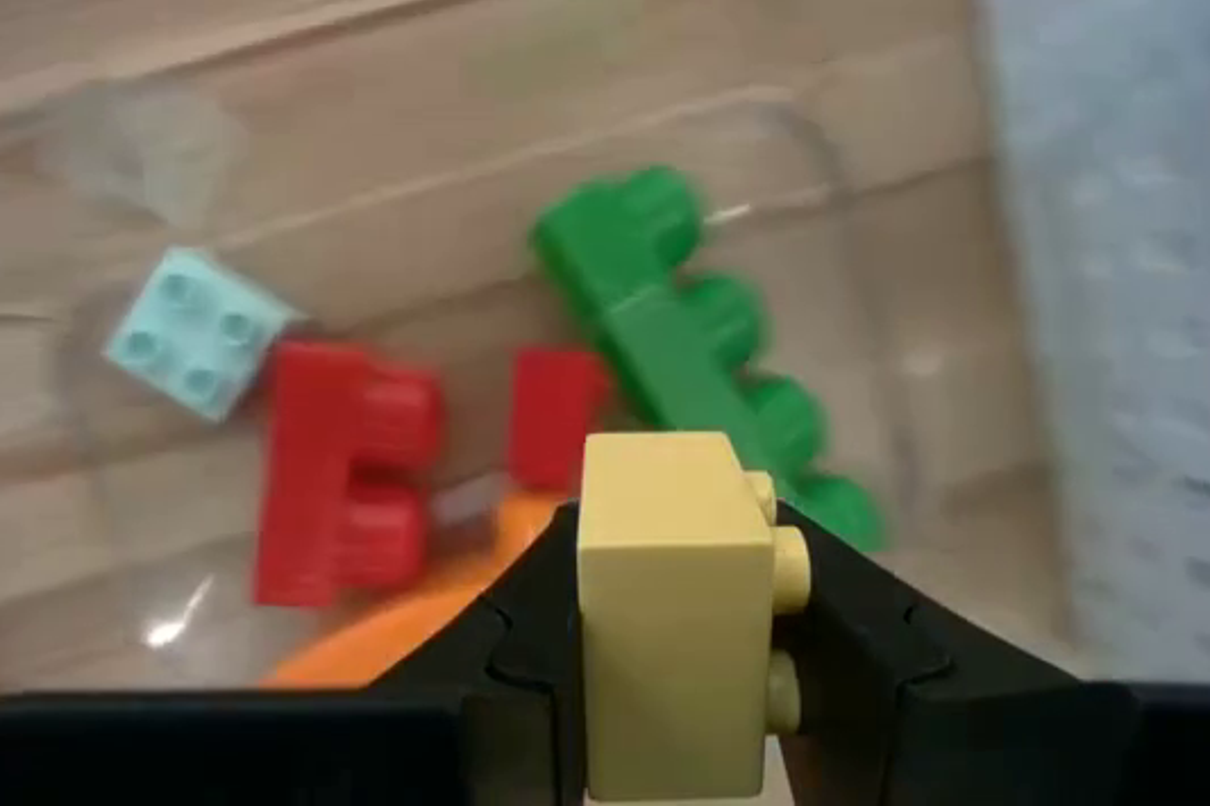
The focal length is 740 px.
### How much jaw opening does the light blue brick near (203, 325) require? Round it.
Around 3 cm across.

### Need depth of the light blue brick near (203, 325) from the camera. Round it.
Roughly 18 cm from the viewpoint.

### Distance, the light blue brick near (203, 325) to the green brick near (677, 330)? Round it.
They're about 12 cm apart.

